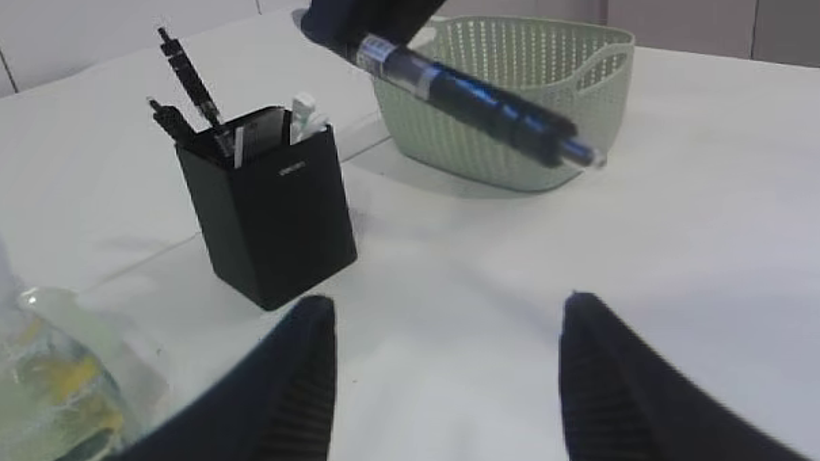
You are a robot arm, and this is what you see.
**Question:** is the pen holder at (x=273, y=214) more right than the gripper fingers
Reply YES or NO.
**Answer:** NO.

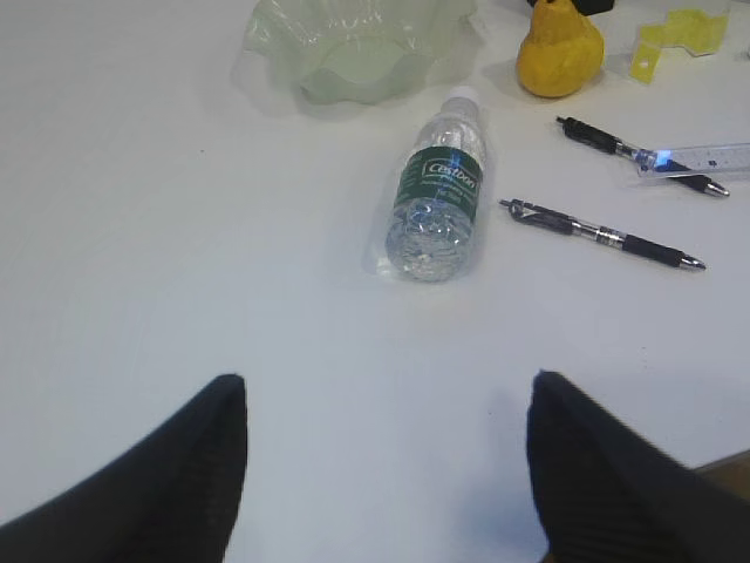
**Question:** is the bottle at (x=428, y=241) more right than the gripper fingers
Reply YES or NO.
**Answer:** YES.

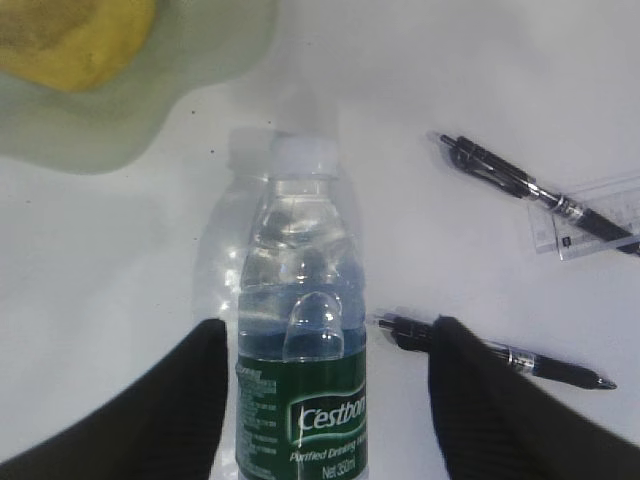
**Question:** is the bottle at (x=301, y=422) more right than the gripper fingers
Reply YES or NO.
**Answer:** NO.

